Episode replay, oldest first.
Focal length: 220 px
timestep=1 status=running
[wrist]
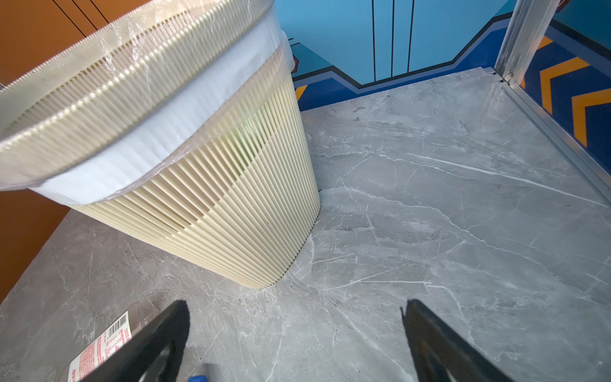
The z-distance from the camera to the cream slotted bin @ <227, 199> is 18.7 cm.
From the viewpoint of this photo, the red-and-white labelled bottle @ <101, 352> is 29.6 cm away.
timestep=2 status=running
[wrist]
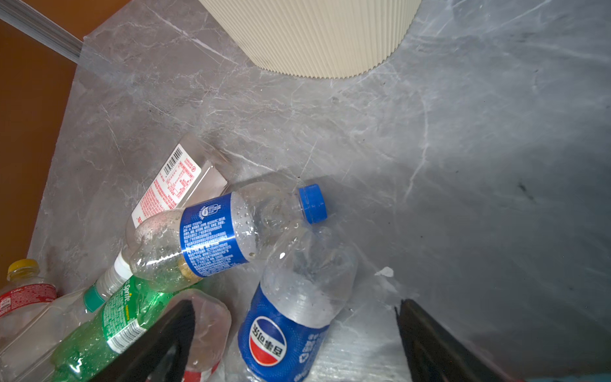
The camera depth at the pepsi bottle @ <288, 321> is 13.3 cm.
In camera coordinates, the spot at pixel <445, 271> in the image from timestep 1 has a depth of 28.8 cm.
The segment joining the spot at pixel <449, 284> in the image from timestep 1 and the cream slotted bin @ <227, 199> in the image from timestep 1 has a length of 28.0 cm.
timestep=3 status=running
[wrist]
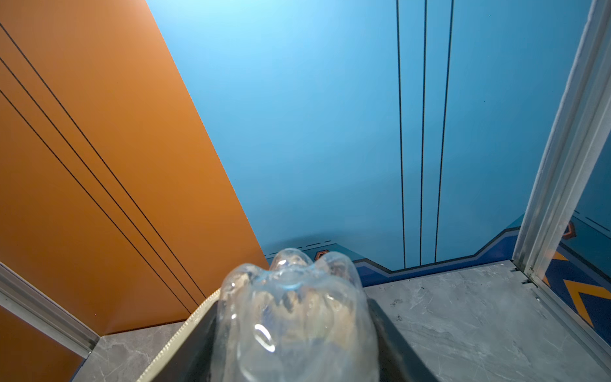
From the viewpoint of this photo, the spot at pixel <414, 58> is 32.8 cm away.
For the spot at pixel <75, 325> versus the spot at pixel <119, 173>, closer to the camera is the spot at pixel <119, 173>.
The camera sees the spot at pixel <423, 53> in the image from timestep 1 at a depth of 48.1 cm.
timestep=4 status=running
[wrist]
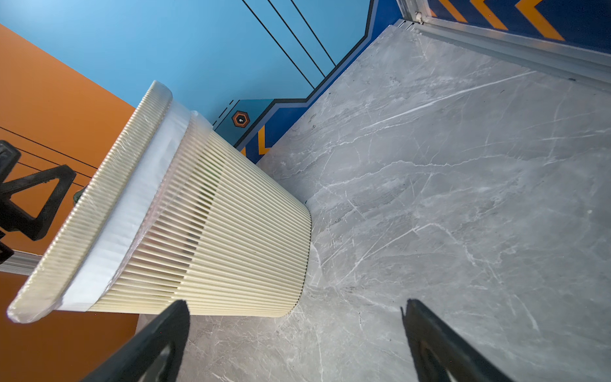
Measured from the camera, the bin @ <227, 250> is 25.7 cm away.
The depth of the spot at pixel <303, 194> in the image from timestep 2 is 17.9 cm.
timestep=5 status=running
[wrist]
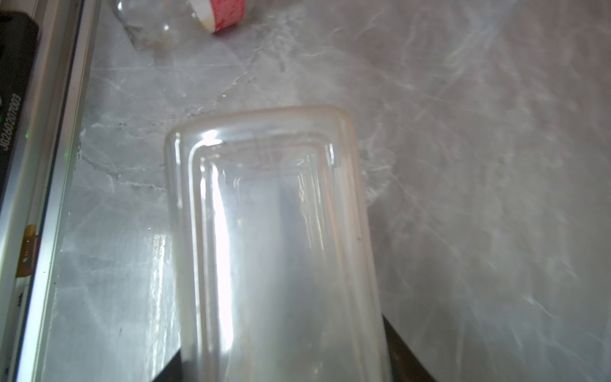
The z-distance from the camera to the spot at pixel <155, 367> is 13.4 cm.
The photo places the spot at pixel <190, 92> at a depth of 18.8 cm.
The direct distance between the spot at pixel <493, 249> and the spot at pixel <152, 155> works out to 29.2 cm.
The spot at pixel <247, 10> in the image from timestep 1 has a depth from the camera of 14.2 cm.
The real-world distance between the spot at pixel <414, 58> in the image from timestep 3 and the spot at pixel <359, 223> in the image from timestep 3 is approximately 29.9 cm.
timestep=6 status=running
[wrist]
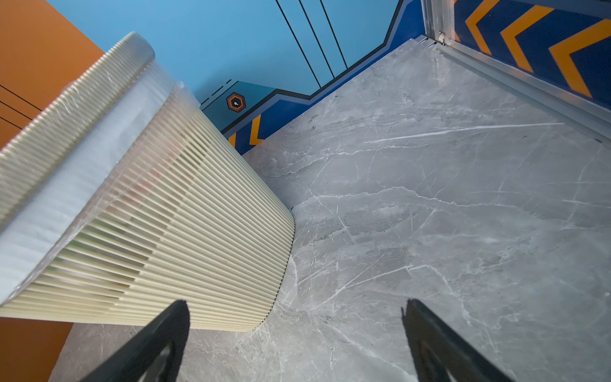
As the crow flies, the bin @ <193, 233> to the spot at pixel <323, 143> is 30.7 cm.
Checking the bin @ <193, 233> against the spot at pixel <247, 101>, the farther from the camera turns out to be the spot at pixel <247, 101>.
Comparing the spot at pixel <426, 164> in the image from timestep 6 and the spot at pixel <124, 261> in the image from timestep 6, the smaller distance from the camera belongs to the spot at pixel <124, 261> in the image from timestep 6.
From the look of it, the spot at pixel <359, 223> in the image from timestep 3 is 48.5 cm from the camera.
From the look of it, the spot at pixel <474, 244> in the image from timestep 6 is 24.5 cm from the camera.
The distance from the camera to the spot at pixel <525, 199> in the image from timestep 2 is 15.2 cm.
